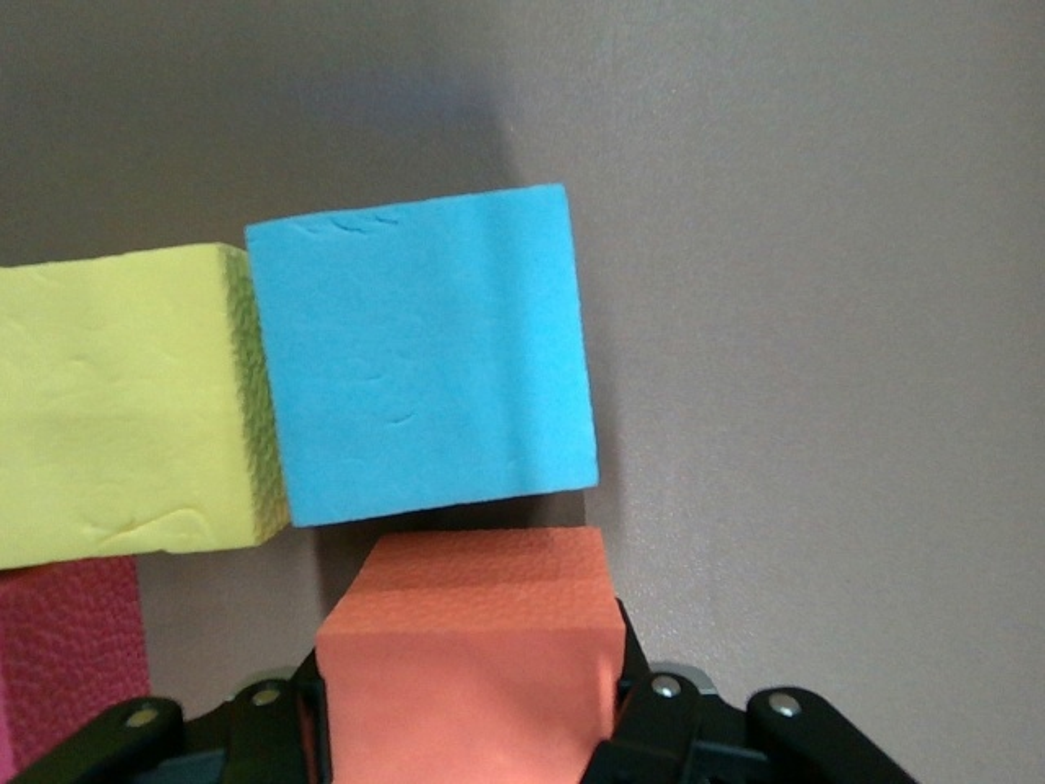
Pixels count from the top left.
Prompt: Which way, left or right, should the view swing so the shot moves off the orange block at (469, 652) and onto the yellow block at (139, 432)?
Response: Left

Prompt: For the longest reach from an image edge to the red block at (71, 616), should the arm enter from the right or left edge?
Response: Right

Prompt: If this photo were flipped upside down, would the orange block at (469, 652) appear below the yellow block at (139, 432)?
Response: No

